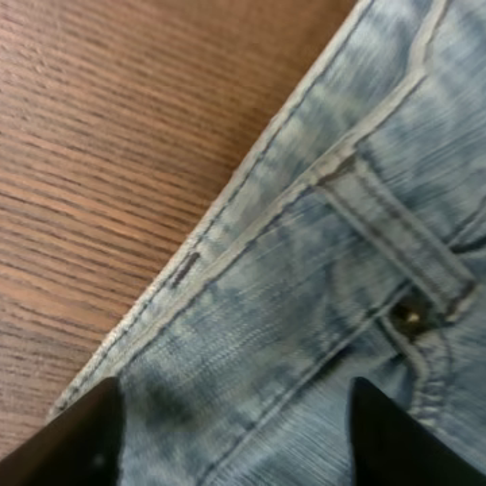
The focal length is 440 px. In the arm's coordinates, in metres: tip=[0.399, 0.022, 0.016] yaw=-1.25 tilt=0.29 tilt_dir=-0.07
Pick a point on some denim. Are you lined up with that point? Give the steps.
Denim: at (450, 182)
Spot straight below the gripper: (228, 359)
Offset right in the image ≈ 0.057 m
Offset up in the image ≈ 0.045 m
Image right, in the arm's axes = (cos(yaw), sin(yaw)) = (cos(-1.25), sin(-1.25)) = (0.315, -0.949)
Image up, in the arm's axes = (-sin(yaw), cos(yaw)) = (0.949, 0.315)
Move = offset right × image right + offset up × image up = 0.057 × (0.315, -0.949) + 0.045 × (0.949, 0.315) = (0.061, -0.040) m
Goal = tip + move = (0.399, 0.022) + (0.061, -0.040) = (0.460, -0.018) m
Distance to move = √(0.061² + (-0.040)²) = 0.073 m
Lined up (within 0.02 m)? 0.073 ≥ 0.02, so no
